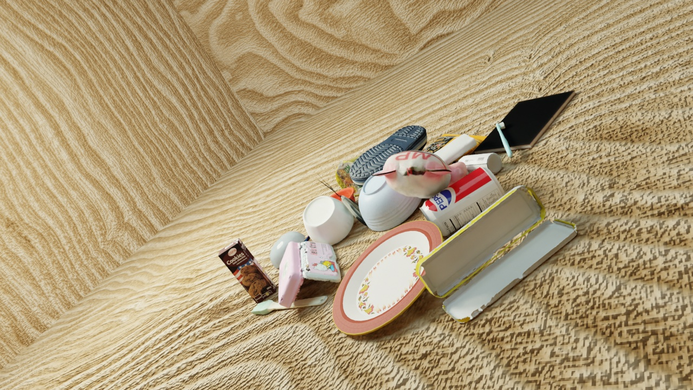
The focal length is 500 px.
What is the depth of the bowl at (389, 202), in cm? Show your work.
Endpoints: (363, 184), (412, 214)
Actual size ≈ 12.2 cm
Size in pixels = √((412 − 363)² + (214 − 184)²) = 57 px
Distance = focal length × actual size / size in pixels = 500 × 12.2 / 57 = 107.0 cm
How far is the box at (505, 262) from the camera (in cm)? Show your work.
Endpoints: (432, 295), (543, 205)
Actual size ≈ 19.4 cm
Size in pixels = √((543 − 432)² + (295 − 205)²) = 143 px
Distance = focal length × actual size / size in pixels = 500 × 19.4 / 143 = 67.8 cm
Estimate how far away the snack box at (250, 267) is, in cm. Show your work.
Endpoints: (227, 245), (267, 297)
Actual size ≈ 14.3 cm
Size in pixels = √((267 − 227)² + (297 − 245)²) = 66 px
Distance = focal length × actual size / size in pixels = 500 × 14.3 / 66 = 108.3 cm
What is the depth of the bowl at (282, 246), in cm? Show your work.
Endpoints: (301, 233), (272, 264)
Actual size ≈ 10.4 cm
Size in pixels = √((301 − 272)² + (264 − 233)²) = 42 px
Distance = focal length × actual size / size in pixels = 500 × 10.4 / 42 = 123.8 cm
